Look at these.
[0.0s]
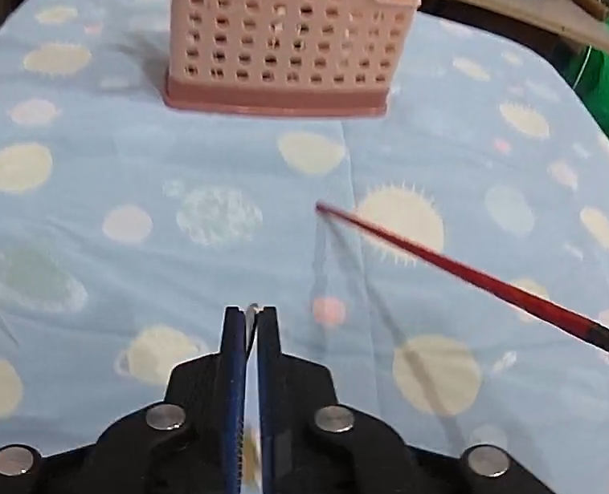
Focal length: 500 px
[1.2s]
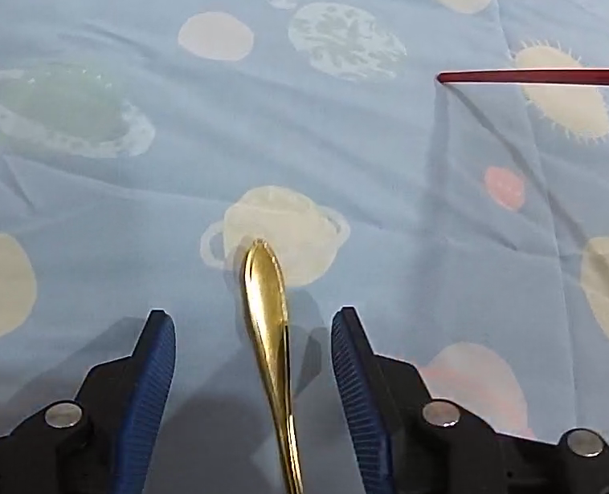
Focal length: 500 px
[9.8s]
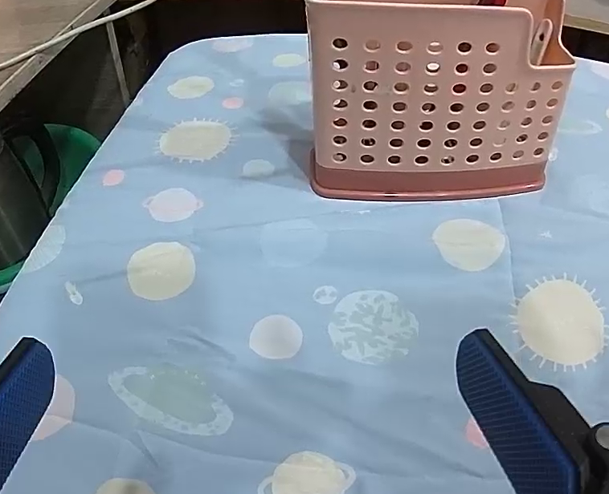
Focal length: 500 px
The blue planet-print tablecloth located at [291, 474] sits twenty-three centimetres from the camera.
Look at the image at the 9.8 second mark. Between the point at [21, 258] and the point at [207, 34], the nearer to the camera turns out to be the point at [21, 258].
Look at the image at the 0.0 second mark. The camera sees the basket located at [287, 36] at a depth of thirty-three centimetres.
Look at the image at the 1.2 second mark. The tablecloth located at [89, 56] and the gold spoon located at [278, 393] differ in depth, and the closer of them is the gold spoon.
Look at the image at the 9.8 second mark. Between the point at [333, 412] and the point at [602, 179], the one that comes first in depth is the point at [333, 412].
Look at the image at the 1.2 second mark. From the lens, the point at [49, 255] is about thirteen centimetres away.
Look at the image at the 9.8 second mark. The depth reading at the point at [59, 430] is twenty-four centimetres.
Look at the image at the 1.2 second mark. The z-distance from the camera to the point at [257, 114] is seventeen centimetres.
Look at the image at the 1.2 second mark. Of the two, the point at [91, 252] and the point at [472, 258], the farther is the point at [472, 258].
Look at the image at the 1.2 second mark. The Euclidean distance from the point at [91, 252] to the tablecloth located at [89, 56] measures eight centimetres.
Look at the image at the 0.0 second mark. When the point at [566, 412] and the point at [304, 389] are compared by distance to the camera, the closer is the point at [304, 389].
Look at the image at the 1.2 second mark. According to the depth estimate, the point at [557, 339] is sixteen centimetres from the camera.
